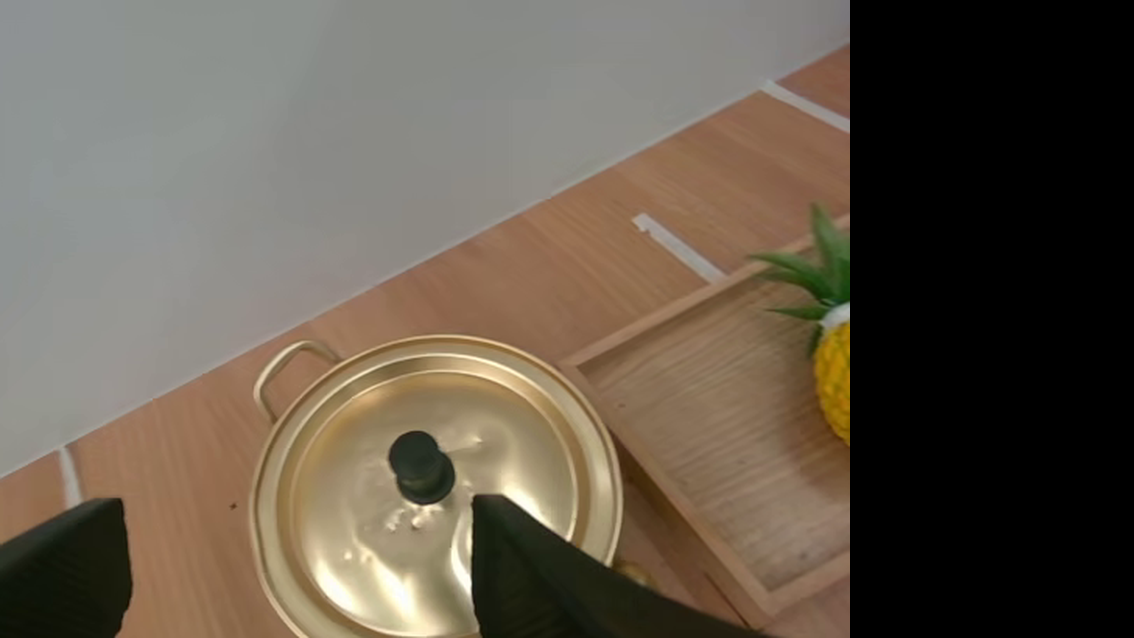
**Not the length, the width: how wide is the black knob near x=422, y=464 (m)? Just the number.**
0.025

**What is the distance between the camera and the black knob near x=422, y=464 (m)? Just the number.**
0.255

